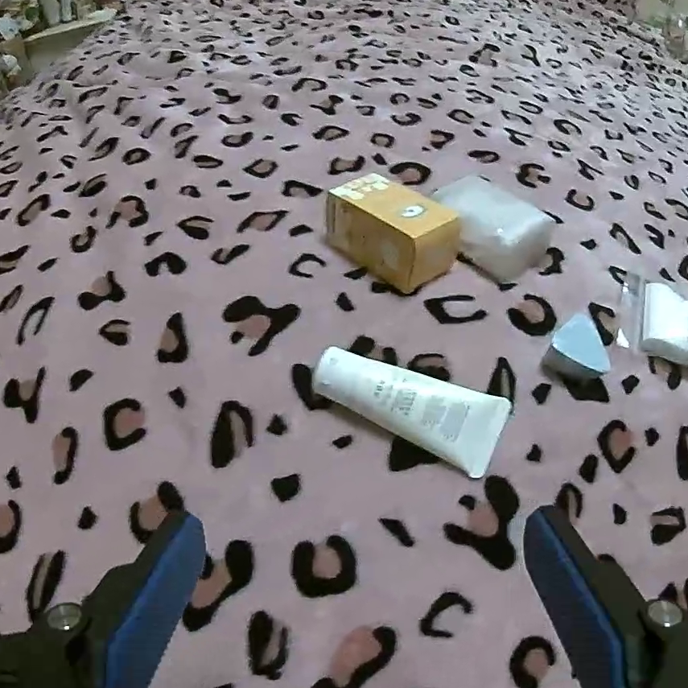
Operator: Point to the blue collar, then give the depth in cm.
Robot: I can't see the blue collar here.
Operator: Where in the image can you see the orange box?
Robot: (391, 235)
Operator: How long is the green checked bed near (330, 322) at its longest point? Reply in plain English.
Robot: The camera can't see the green checked bed from here.
Operator: Give a pixel on a white tube, and its distance along the optical axis in cm.
Robot: (411, 408), 25.9 cm
